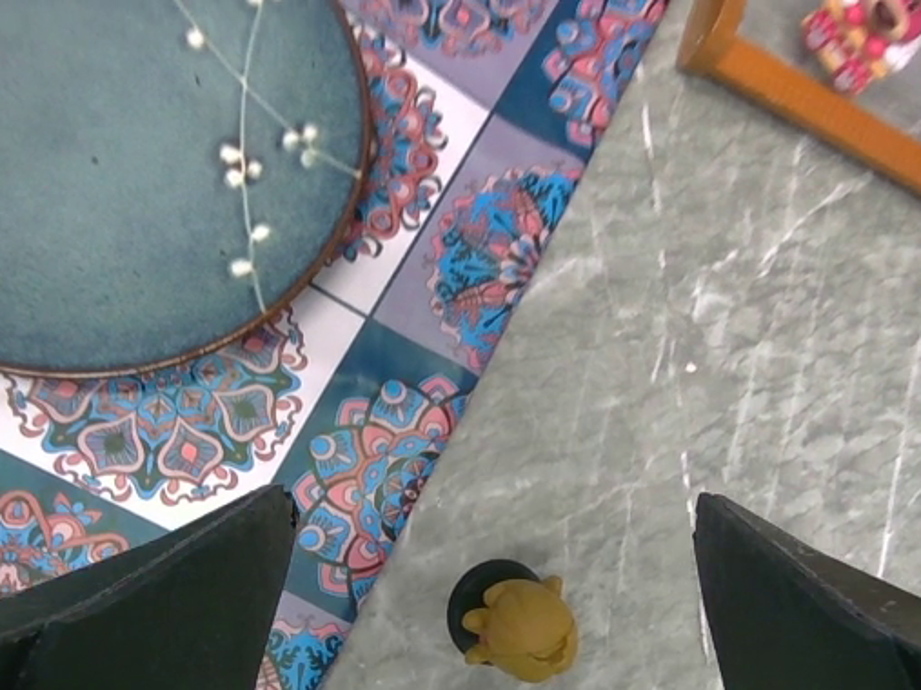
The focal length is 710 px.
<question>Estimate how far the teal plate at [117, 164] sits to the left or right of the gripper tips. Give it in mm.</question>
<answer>Left by 154 mm.</answer>
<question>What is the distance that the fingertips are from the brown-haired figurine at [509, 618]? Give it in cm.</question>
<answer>13.8 cm.</answer>
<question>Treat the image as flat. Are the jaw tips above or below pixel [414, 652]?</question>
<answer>Above.</answer>
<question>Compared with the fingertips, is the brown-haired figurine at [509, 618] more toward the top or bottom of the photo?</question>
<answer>Bottom.</answer>
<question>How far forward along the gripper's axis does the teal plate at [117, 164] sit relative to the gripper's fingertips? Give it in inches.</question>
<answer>6.7 in.</answer>
